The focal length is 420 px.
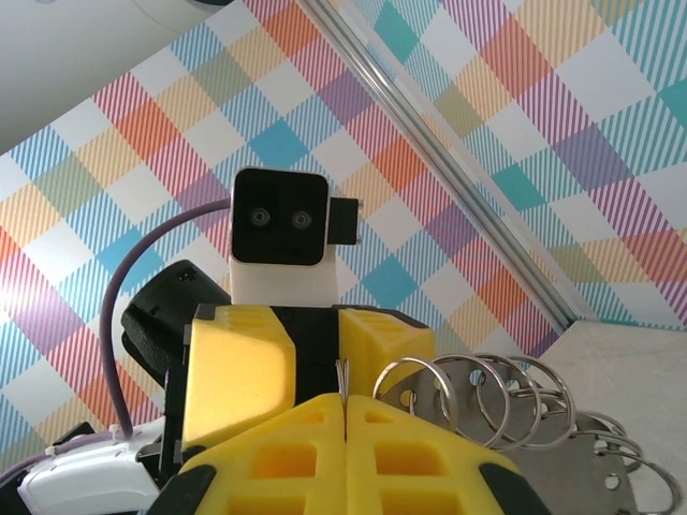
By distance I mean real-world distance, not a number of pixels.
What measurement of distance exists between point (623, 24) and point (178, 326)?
52.2cm

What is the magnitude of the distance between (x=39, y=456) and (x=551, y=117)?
2.375 ft

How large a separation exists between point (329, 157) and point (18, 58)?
6.253 ft

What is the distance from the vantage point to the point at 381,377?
0.11 metres

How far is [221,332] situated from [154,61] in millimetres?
865

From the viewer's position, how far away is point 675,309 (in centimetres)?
63.7

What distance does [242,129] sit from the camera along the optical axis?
823mm

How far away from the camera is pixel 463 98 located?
71.5 centimetres

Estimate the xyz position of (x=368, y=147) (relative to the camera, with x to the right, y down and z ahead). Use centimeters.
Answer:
(6.2, -22.8, 86.2)

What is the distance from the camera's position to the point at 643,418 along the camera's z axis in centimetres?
54.7

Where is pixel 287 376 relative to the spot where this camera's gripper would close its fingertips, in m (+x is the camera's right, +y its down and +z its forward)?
(-0.013, -0.008, 0.005)

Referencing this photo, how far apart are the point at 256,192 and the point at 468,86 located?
2.007 feet

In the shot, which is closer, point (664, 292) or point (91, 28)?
point (664, 292)

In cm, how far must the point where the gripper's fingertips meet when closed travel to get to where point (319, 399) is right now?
1.0

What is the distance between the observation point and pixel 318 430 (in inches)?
2.91

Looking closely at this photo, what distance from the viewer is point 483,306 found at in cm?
88.0

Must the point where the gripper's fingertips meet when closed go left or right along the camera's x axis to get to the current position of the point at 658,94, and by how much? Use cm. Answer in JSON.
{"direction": "right", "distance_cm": 34.8}

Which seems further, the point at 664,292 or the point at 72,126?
the point at 72,126

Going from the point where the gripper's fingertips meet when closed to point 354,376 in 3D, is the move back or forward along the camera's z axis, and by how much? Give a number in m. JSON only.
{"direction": "forward", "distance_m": 0.046}

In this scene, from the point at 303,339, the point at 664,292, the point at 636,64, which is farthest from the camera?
the point at 664,292

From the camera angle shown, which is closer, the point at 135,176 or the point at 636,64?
the point at 636,64

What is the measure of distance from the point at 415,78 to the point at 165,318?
698mm

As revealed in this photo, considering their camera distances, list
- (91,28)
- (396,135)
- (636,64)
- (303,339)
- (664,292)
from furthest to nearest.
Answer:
(91,28), (396,135), (664,292), (636,64), (303,339)

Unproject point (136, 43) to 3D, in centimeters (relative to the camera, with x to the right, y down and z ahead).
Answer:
(-109.4, -117.1, 226.8)

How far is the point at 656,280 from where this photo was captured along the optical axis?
632 mm

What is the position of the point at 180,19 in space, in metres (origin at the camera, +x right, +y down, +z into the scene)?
(-0.886, -1.346, 2.351)

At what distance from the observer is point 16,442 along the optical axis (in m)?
0.72
